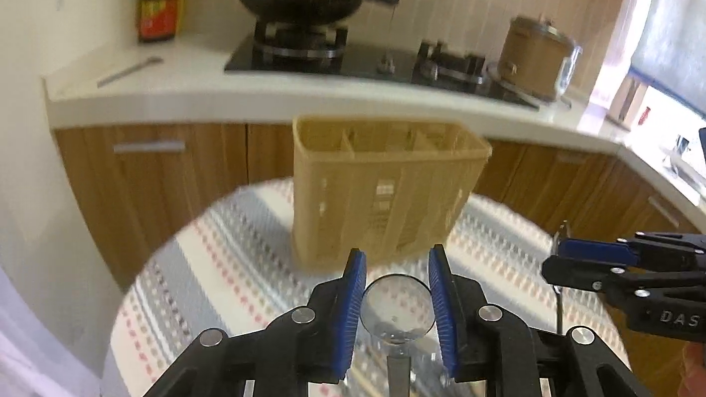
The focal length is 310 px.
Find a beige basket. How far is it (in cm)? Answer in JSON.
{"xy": [378, 190], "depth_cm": 25.9}
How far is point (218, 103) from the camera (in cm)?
37.3
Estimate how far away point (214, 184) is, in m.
0.45
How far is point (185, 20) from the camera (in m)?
0.68
